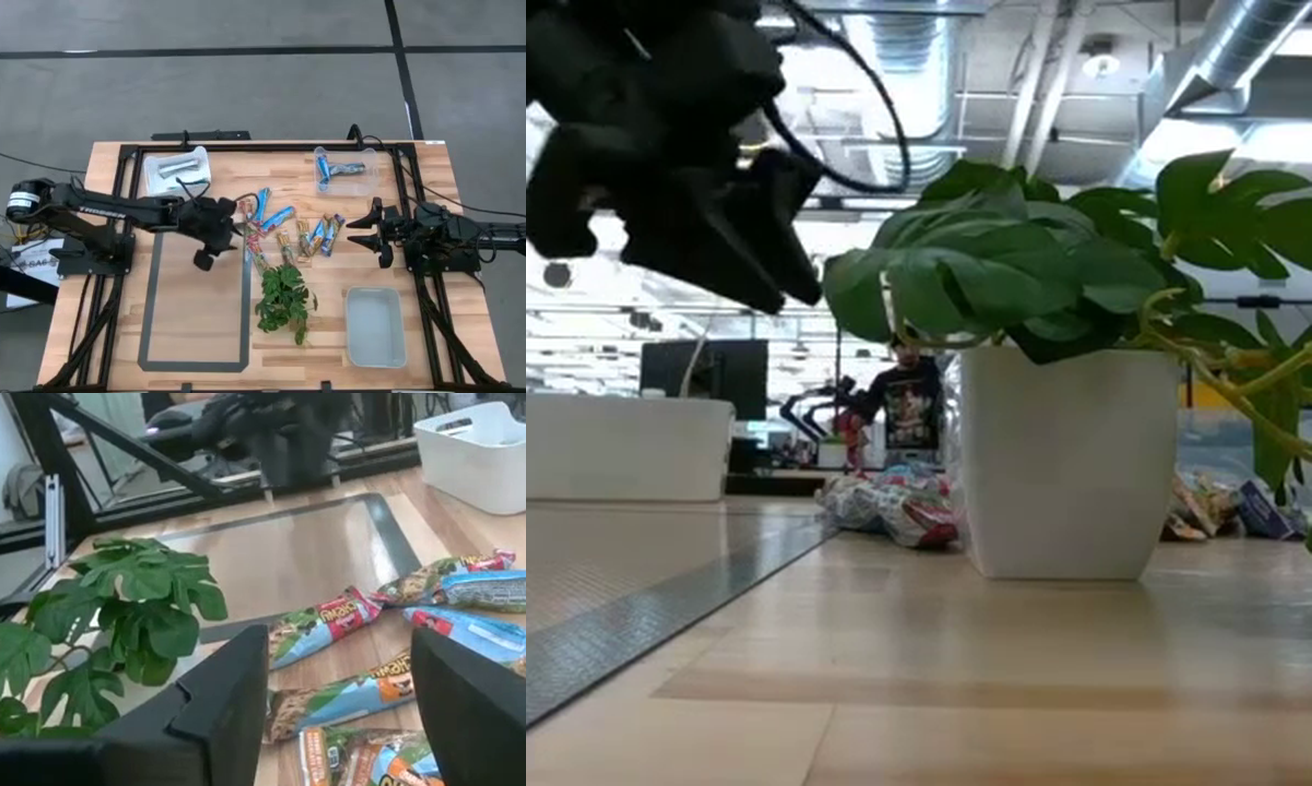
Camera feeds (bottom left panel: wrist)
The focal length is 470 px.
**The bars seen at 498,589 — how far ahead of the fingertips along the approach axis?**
22.9 cm

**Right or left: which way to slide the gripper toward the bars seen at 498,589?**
right

